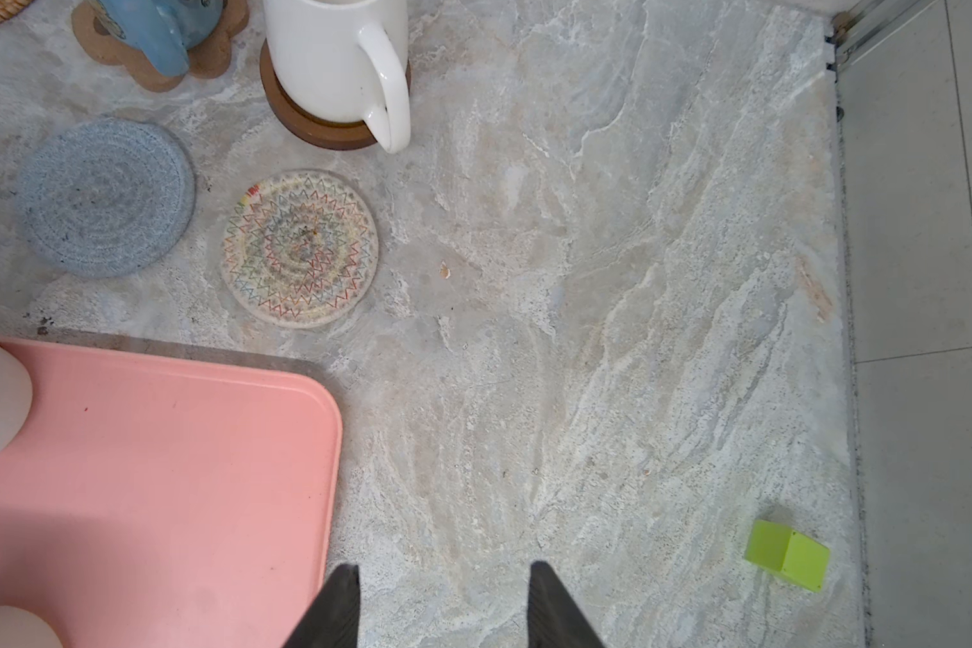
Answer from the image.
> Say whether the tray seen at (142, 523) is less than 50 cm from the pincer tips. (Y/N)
Y
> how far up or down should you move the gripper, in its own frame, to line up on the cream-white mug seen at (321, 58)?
up: 11.3 cm
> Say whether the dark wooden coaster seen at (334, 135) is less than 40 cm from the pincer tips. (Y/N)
Y
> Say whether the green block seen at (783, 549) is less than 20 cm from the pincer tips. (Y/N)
N
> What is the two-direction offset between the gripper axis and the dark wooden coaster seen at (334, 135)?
left: 6.8 cm, up: 7.2 cm
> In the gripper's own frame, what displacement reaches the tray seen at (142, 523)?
left: 17.3 cm, down: 12.1 cm, forward: 12.8 cm
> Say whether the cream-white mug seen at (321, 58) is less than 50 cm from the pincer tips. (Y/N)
Y
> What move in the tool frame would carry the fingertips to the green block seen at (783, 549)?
right: 23.8 cm, down: 15.9 cm, forward: 13.8 cm
